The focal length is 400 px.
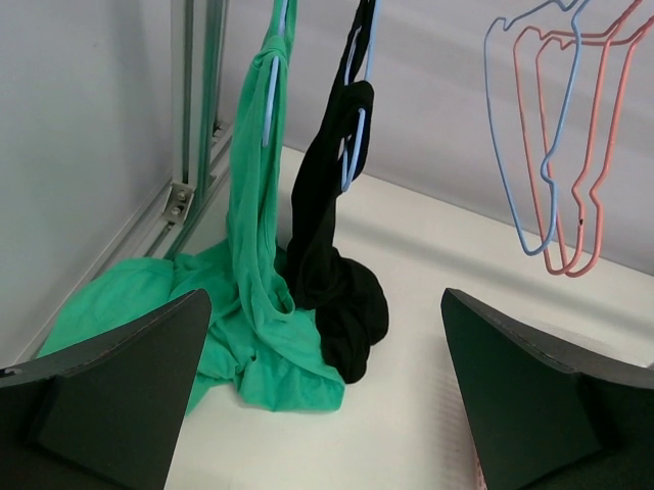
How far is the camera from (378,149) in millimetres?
824

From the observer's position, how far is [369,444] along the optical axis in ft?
1.531

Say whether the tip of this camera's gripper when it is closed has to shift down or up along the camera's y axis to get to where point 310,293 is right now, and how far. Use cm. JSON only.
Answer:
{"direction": "down", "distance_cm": 3.3}

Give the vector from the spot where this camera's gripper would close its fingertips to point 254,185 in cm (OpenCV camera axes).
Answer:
(-5.8, -7.0, 17.1)

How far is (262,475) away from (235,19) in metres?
0.704

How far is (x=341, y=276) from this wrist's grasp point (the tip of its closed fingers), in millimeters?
384

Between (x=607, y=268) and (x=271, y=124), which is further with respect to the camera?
(x=607, y=268)

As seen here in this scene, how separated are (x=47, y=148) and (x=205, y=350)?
26.4 cm

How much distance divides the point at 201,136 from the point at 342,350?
31.6 cm

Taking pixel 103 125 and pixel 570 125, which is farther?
pixel 570 125

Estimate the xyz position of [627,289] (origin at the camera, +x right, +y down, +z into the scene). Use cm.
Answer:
(62.4, 8.0, 82.9)

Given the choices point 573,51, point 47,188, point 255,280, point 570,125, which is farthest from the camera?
point 570,125

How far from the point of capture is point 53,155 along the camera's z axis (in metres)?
0.410

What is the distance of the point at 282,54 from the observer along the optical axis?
0.269 meters

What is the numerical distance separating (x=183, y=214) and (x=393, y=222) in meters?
0.380

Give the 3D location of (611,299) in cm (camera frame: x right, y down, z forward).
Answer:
(56.1, 9.6, 78.8)

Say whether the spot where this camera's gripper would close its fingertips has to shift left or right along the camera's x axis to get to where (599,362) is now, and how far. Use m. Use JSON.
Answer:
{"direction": "right", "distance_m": 0.057}

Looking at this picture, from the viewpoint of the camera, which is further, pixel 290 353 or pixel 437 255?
pixel 437 255

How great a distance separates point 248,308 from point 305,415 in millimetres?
156

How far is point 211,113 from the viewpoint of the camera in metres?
0.491

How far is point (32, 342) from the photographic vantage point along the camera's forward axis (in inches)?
17.55

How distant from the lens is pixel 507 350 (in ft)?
0.316

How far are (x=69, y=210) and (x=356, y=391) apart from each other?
1.345 feet

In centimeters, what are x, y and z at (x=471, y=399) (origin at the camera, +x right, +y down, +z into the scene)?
(4.3, 4.5, 12.1)

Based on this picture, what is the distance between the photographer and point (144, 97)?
1.831 ft

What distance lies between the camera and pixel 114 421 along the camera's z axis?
0.280ft

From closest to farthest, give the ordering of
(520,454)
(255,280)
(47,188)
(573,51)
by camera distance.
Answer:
(520,454) → (255,280) → (47,188) → (573,51)
